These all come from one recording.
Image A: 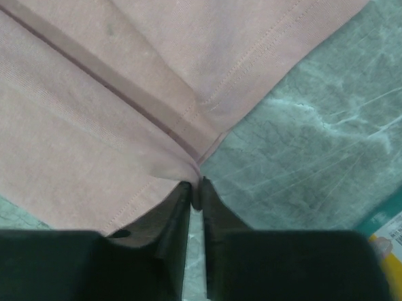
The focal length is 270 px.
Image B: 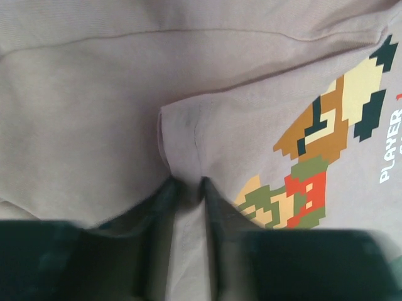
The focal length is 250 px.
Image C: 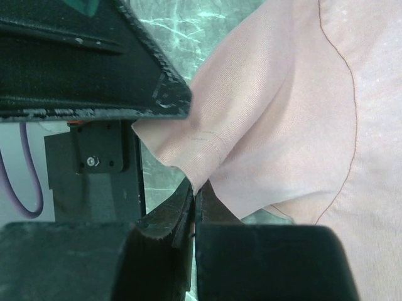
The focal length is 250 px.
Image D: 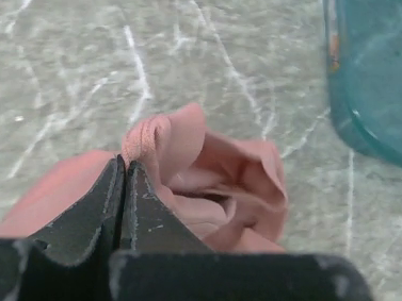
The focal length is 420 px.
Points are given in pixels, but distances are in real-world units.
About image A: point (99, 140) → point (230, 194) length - 3.8 inches
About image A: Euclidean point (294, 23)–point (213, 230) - 4.7 inches
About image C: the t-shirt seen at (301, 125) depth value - 7.6 inches
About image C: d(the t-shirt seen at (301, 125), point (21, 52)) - 7.0 inches
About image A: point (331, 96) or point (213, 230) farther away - point (331, 96)
